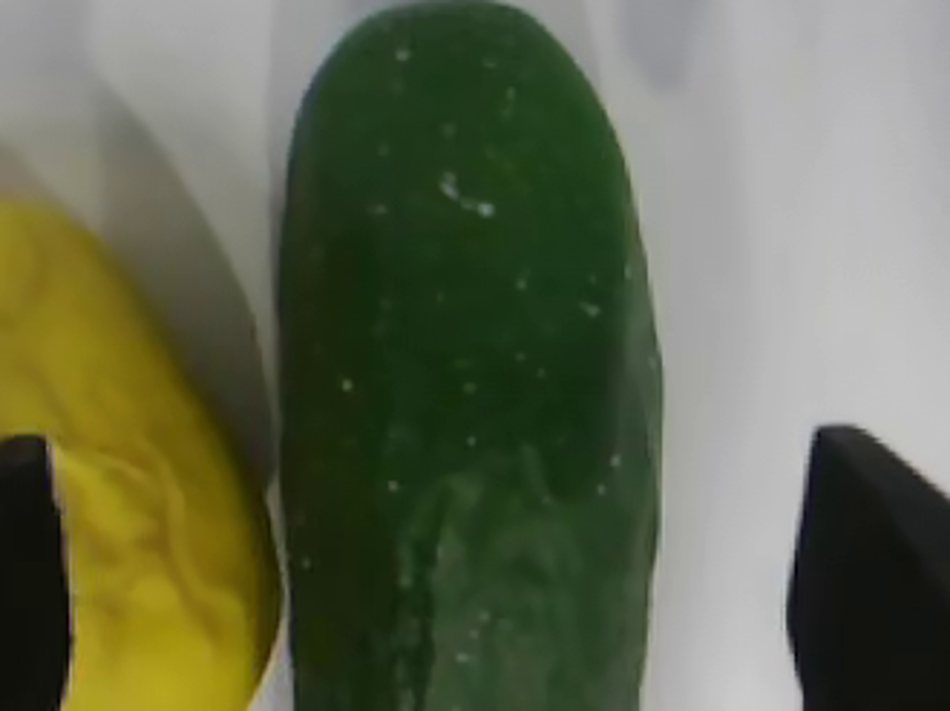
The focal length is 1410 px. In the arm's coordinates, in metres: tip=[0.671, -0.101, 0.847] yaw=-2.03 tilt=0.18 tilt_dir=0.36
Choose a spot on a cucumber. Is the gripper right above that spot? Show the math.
Cucumber: pixel (459, 516)
Going straight down, the gripper lands at: (436, 461)
Gap right in the image ≈ 0.003 m
Gap up in the image ≈ -0.005 m
Image right, in the arm's axes = (cos(yaw), sin(yaw)) = (cos(-2.03), sin(-2.03)) = (-0.443, -0.896)
Image up, in the arm's axes = (-sin(yaw), cos(yaw)) = (0.896, -0.443)
Move = gap right * image right + gap up * image up = 0.003 * (-0.443, -0.896) + (-0.005) * (0.896, -0.443) = (-0.006, 0.000) m
New position = tip + move = (0.671, -0.101) + (-0.006, 0.000) = (0.665, -0.101) m
Distance to move = sqrt((-0.006)^2 + 0.000^2) = 0.006 m
Lined up (within 0.02 m)? 0.006 < 0.02, so yes
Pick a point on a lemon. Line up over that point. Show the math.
Lemon: pixel (142, 571)
Going straight down, the gripper lands at: (436, 461)
Gap right in the image ≈ -0.031 m
Gap up in the image ≈ -0.016 m
Image right, in the arm's axes = (cos(yaw), sin(yaw)) = (cos(-2.03), sin(-2.03)) = (-0.443, -0.896)
Image up, in the arm's axes = (-sin(yaw), cos(yaw)) = (0.896, -0.443)
Move = gap right * image right + gap up * image up = -0.031 * (-0.443, -0.896) + (-0.016) * (0.896, -0.443) = (-0.001, 0.035) m
New position = tip + move = (0.671, -0.101) + (-0.001, 0.035) = (0.670, -0.066) m
Distance to move = sqrt((-0.001)^2 + 0.035^2) = 0.035 m
Lined up before moving (within 0.02 m)? 0.035 >= 0.02, so no
